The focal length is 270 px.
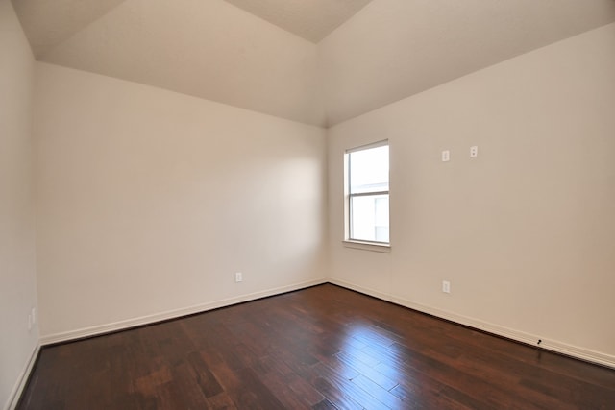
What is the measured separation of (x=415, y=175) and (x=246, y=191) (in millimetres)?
2073

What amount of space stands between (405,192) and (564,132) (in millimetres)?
1431

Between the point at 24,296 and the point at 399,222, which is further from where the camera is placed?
the point at 399,222

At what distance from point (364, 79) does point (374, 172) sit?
119cm

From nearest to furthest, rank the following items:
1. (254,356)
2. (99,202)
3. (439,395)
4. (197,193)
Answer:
1. (439,395)
2. (254,356)
3. (99,202)
4. (197,193)

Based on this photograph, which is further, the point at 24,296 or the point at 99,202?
the point at 99,202

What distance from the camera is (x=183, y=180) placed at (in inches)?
117

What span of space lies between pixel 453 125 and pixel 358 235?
193cm

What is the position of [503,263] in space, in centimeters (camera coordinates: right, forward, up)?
(177, 241, -53)

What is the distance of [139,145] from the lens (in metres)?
2.73

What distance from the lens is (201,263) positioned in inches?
121

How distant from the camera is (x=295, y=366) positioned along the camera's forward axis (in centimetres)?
199

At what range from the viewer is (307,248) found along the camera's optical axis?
404 centimetres

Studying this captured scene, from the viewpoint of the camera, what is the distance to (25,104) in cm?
201

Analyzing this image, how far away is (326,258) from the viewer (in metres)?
4.29

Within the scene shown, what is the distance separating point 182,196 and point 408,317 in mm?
2814

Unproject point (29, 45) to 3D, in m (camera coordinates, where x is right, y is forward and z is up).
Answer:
(-2.16, 2.07, 1.24)

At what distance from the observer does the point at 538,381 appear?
177 centimetres

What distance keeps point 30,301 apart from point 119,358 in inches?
31.9

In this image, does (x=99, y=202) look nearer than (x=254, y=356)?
No

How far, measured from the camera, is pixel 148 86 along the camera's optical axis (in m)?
2.76

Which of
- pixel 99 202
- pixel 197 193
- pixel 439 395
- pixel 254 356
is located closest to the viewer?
pixel 439 395

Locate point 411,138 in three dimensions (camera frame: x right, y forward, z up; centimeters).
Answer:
(121, 311, 77)
